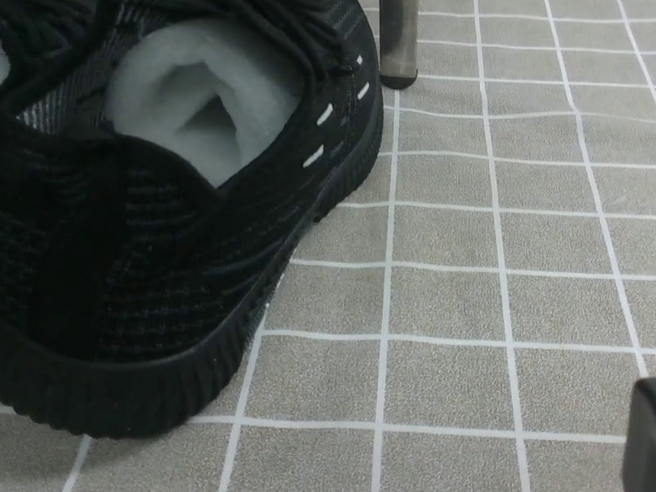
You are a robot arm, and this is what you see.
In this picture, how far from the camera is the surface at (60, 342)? about 233 mm
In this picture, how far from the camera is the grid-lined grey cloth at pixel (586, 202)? about 337 mm
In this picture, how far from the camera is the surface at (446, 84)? about 415 mm
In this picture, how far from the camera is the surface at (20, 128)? about 220 mm
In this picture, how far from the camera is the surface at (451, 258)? about 312 mm
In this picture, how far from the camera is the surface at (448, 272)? about 306 mm
